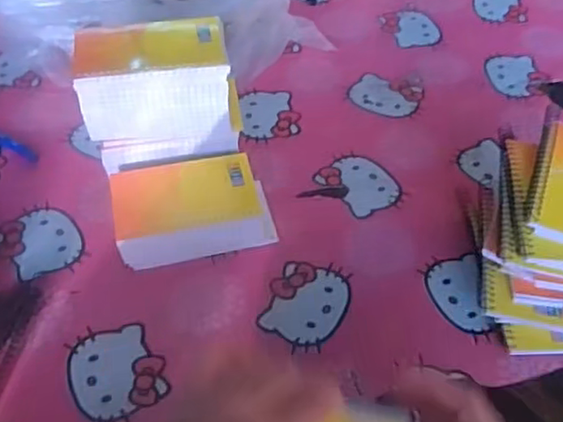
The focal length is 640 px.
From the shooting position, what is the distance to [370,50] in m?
0.811

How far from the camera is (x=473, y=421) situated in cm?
38.4

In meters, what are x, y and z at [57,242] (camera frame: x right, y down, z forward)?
(-0.214, 0.030, 0.611)

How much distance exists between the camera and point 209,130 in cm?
60.0

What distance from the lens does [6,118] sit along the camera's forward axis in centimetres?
71.5

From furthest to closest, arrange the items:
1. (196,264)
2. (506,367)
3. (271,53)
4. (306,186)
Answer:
(271,53) > (306,186) > (196,264) > (506,367)

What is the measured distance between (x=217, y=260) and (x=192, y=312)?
5.9cm

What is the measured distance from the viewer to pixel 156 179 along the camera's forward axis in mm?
596

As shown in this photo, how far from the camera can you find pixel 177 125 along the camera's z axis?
59.2 cm

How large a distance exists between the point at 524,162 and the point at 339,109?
244 mm

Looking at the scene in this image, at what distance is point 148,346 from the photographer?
54.8 centimetres

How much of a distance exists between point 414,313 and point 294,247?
0.126 m

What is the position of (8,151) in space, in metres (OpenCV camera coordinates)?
(-0.294, -0.064, 0.685)

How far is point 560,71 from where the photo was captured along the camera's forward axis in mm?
801

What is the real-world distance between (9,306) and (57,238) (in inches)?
3.20

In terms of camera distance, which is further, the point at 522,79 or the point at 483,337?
the point at 522,79

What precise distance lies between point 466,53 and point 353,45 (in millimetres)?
147

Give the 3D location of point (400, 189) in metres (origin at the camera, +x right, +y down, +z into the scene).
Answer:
(0.124, -0.023, 0.664)

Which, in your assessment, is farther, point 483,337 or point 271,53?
point 271,53

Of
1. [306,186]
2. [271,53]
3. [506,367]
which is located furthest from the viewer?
[271,53]

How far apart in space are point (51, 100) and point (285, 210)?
1.025 ft

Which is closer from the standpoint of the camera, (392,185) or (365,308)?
(365,308)

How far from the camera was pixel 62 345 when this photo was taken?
1.781 ft
